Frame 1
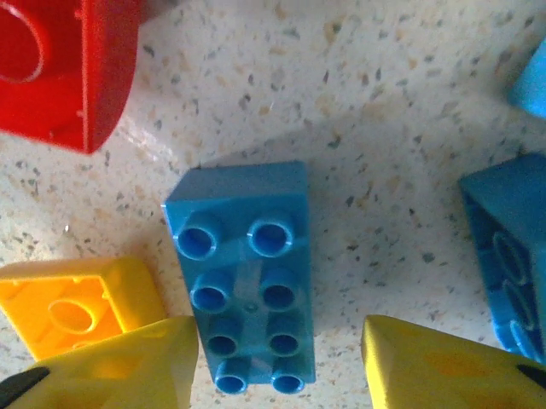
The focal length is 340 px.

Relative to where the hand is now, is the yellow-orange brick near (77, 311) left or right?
Left.

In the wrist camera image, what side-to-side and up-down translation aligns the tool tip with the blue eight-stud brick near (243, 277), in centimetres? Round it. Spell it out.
One centimetre to the left / two centimetres up.

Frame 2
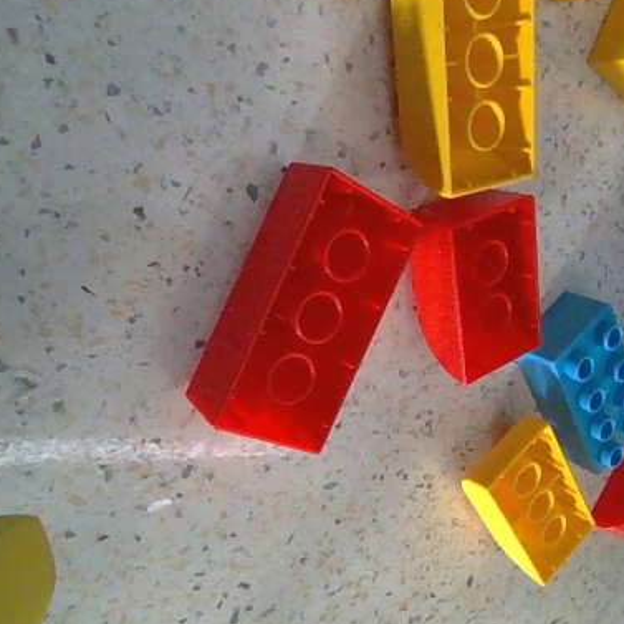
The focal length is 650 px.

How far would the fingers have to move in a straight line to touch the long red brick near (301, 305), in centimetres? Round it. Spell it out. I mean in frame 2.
Seven centimetres.

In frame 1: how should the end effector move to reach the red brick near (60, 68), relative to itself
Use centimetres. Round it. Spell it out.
Four centimetres to the left / seven centimetres up / one centimetre back.

